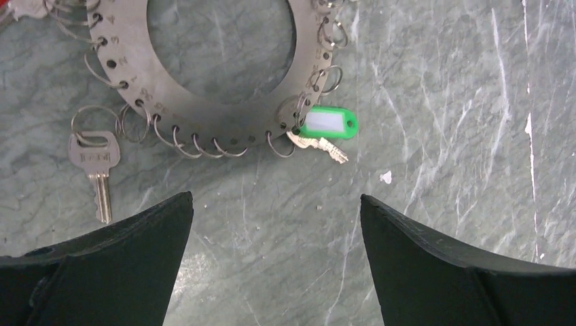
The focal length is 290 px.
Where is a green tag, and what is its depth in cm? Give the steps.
Location: (331, 122)
Edge pixels: (328, 137), (329, 107)
Size in the image = √((329 − 328)² + (137 − 107)²) = 30 px
Actual size ≈ 2.1 cm
Depth = focal length × actual size ÷ size in the image = 290 × 2.1 ÷ 30 = 20.3 cm
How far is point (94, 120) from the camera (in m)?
0.16
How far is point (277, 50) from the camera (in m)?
0.19
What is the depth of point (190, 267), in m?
0.19
